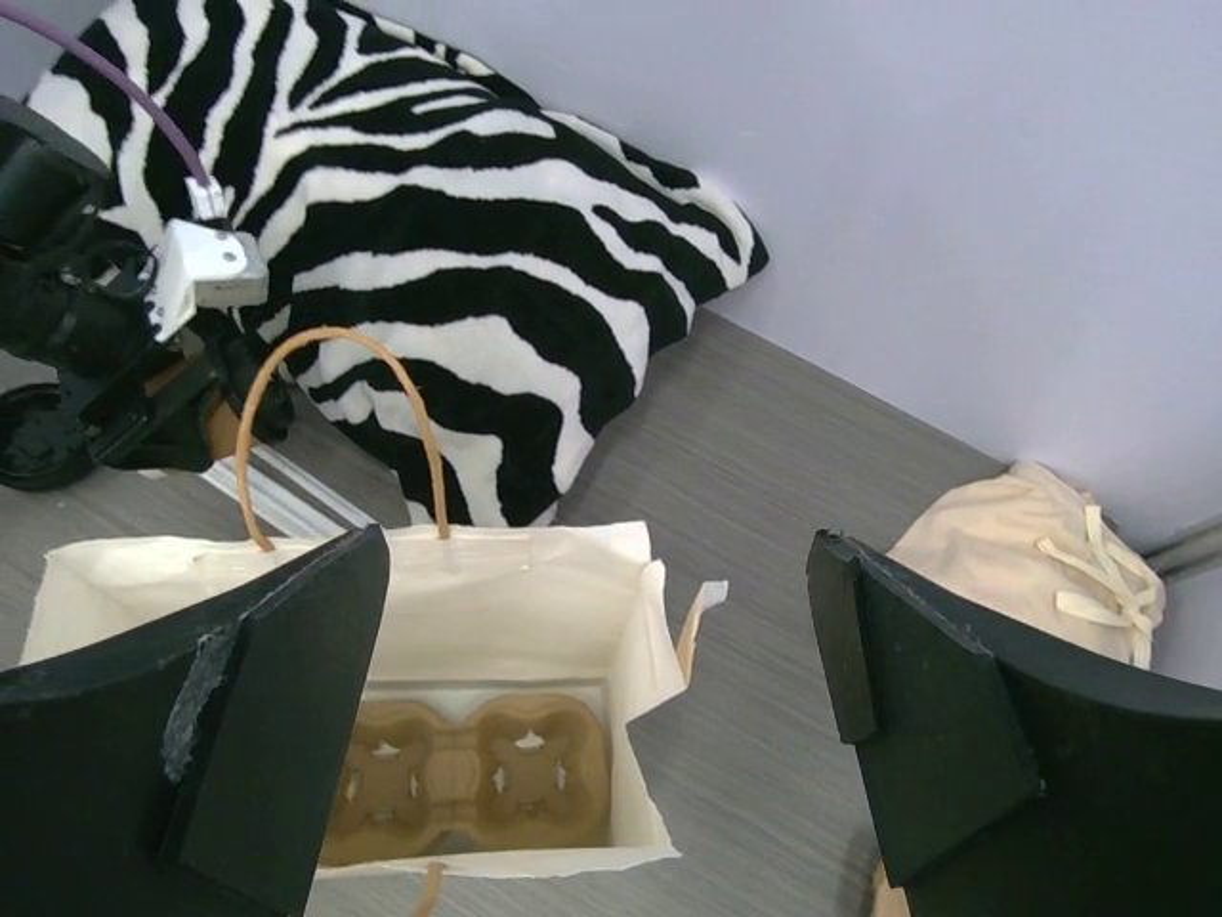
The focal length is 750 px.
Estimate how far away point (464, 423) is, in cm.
57.0
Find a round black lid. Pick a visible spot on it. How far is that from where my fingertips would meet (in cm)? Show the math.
Where the fingertips would meet: at (599, 548), depth ≈ 14.9 cm
Round black lid: at (44, 447), depth ≈ 61.1 cm
Forward = object depth − fingertip depth = 61.1 − 14.9 = 46.2 cm
Right of the fingertips ≈ -46.8 cm
Down from the fingertips ≈ -2.6 cm
Total distance = √(forward² + right² + down²) = √(46.2² + (-46.8)² + (-2.6)²) = 65.8 cm
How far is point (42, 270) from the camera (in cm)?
38.8
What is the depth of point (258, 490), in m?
0.636
